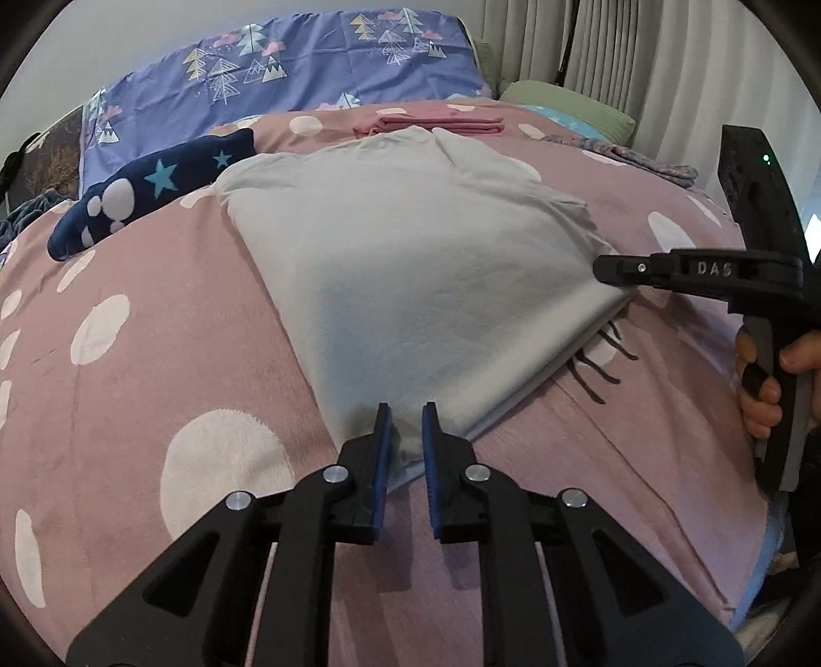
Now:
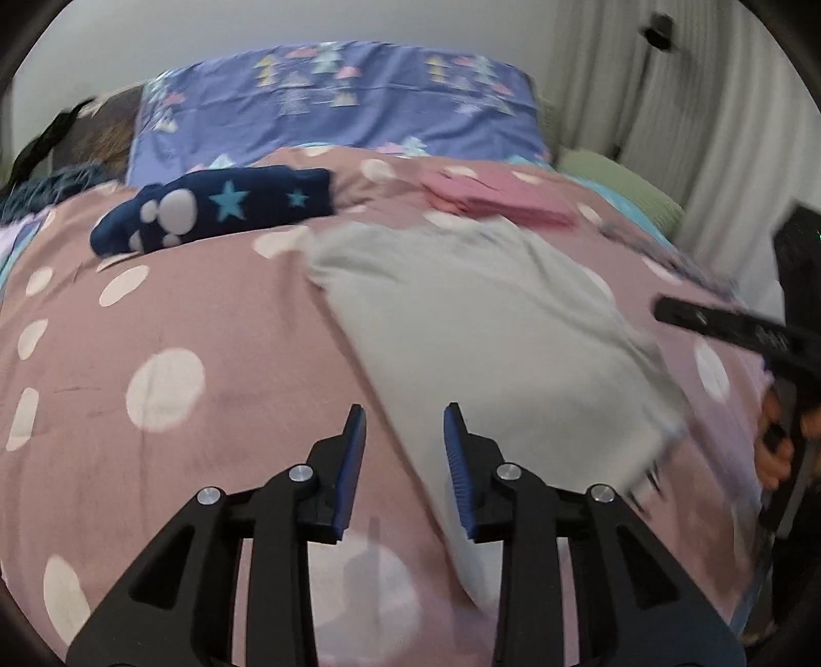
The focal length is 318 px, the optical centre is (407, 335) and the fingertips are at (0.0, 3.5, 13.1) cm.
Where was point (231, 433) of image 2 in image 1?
[142, 344]
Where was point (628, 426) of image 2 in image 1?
[561, 280]
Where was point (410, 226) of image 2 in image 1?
[320, 151]
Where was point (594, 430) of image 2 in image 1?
[519, 283]
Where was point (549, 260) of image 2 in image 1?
[455, 146]
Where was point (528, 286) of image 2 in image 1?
[431, 168]
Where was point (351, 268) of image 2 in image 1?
[253, 186]
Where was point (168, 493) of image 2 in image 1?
[91, 409]
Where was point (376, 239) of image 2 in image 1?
[280, 160]
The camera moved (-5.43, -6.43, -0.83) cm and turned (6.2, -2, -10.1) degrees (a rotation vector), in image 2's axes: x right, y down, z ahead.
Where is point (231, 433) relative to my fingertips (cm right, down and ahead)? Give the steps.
In image 1: (142, 344)
Lens distortion: too large to triangulate
Estimated depth ≈ 15.8 cm
Right of the camera ≈ -10.2 cm
Down from the camera ≈ 5.7 cm
From the fingertips = (right, down, depth) - fingertips = (-10.2, 5.7, 15.8) - (0.0, 3.5, 13.1) = (-10.2, 2.2, 2.7) cm
Between the fingers? no
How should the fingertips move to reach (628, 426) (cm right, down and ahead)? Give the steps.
In image 1: (561, 280)
Lens distortion: too large to triangulate
Estimated depth ≈ 16.8 cm
Right of the camera ≈ 14.7 cm
Down from the camera ≈ 6.1 cm
From the fingertips = (right, down, depth) - fingertips = (14.7, 6.1, 16.8) - (0.0, 3.5, 13.1) = (14.7, 2.6, 3.7) cm
Between the fingers? no
